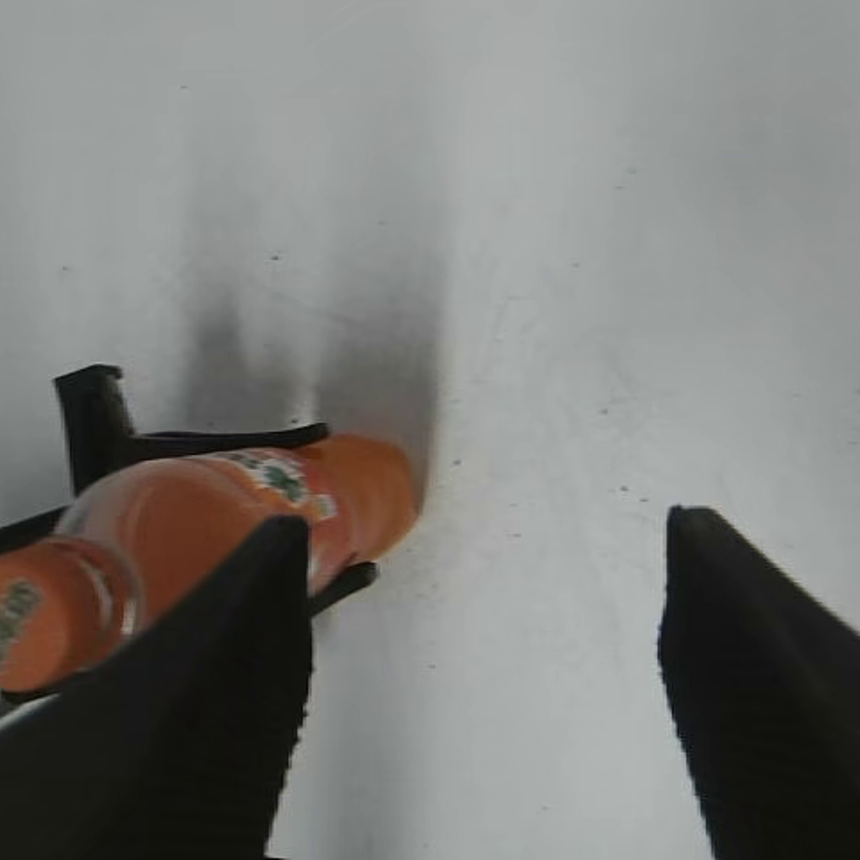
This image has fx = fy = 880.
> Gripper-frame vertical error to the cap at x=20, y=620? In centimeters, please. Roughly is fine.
5 cm down
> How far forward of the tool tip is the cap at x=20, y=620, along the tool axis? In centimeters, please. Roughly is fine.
5 cm
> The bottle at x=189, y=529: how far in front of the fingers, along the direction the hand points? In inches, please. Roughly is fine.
4 in
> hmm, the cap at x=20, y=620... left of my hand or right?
Left
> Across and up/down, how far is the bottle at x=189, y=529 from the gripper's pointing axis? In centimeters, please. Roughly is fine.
8 cm to the left, then 6 cm down
